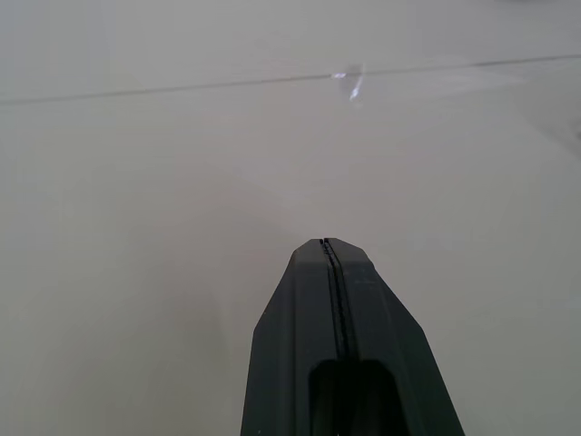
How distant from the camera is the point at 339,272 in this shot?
7.2 centimetres

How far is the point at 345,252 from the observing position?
0.266ft

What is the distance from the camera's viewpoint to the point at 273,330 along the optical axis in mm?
65

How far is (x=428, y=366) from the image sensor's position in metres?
0.059

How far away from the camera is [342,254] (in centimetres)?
7.9

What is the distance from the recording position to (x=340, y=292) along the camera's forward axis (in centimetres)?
6.7

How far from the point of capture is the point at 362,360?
2.24 inches
